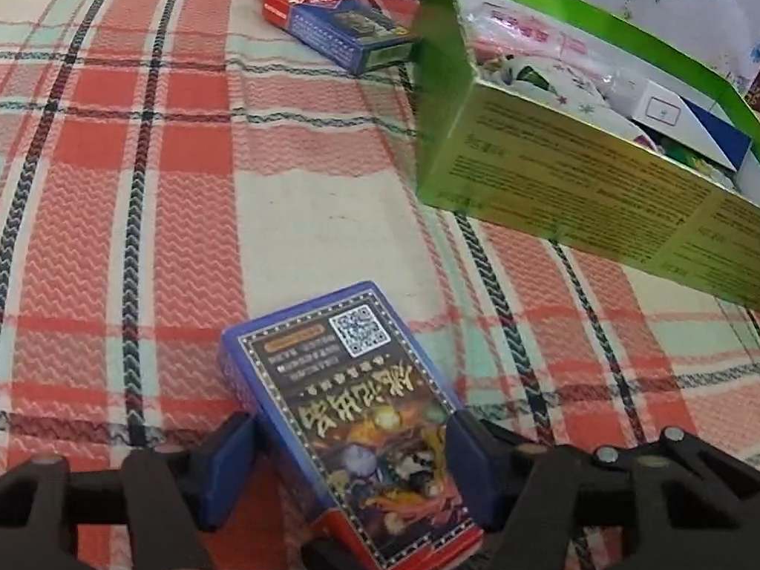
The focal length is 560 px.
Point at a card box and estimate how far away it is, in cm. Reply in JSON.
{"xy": [356, 420], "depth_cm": 15.2}
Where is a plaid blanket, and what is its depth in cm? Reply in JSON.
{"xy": [67, 205], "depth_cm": 19.9}
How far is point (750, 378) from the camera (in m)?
0.25
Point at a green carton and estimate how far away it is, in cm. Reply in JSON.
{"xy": [608, 190], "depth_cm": 23.3}
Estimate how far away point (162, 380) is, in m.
0.17
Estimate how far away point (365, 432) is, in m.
0.15
